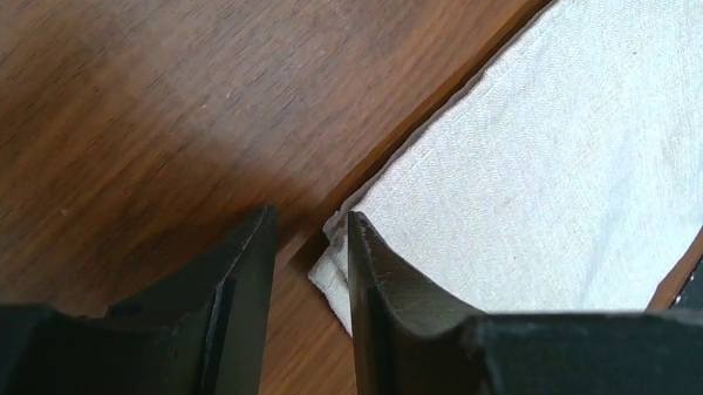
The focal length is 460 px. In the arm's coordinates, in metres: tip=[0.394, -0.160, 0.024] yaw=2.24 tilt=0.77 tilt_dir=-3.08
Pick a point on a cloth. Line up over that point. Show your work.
Cloth: pixel (547, 192)
Spot straight below the gripper: (296, 209)
Gap right in the image ≈ 0.145 m
Gap up in the image ≈ -0.020 m (as if seen from straight overhead; perspective puts the point's pixel above the landing spot)
Image right, in the arm's axes = (cos(yaw), sin(yaw)) = (cos(2.24), sin(2.24)) = (-0.620, 0.784)
Image up, in the arm's axes = (-sin(yaw), cos(yaw)) = (-0.784, -0.620)
Move = gap right · image right + gap up · image up = 0.145 · (-0.620, 0.784) + (-0.020) · (-0.784, -0.620) = (-0.074, 0.126) m
New position = tip + move = (0.394, -0.160) + (-0.074, 0.126) = (0.320, -0.034) m
Distance to move = √((-0.074)² + 0.126²) = 0.146 m
Lined up before moving (within 0.02 m)? 0.146 ≥ 0.02, so no
